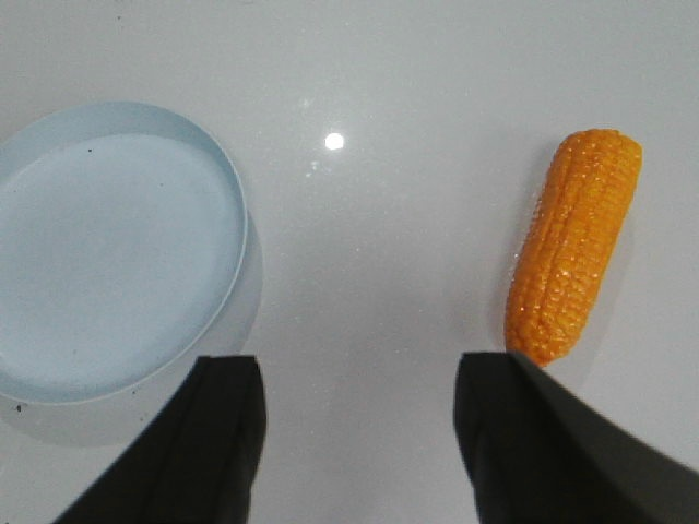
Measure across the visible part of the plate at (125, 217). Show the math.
Actual size ~ 17.6 cm
Edge pixels: (123, 102), (123, 388)
Size in the image = 388 - 102 = 286 px
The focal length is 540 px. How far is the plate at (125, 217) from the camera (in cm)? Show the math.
Distance = focal length * actual size / size in the image = 540 * 17.6 / 286 = 33.2 cm
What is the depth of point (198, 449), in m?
0.082
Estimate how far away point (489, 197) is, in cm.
32.1
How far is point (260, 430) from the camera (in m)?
0.107
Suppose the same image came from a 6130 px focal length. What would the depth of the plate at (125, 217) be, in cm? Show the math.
Distance = focal length * actual size / size in the image = 6130 * 17.6 / 286 = 377.2 cm
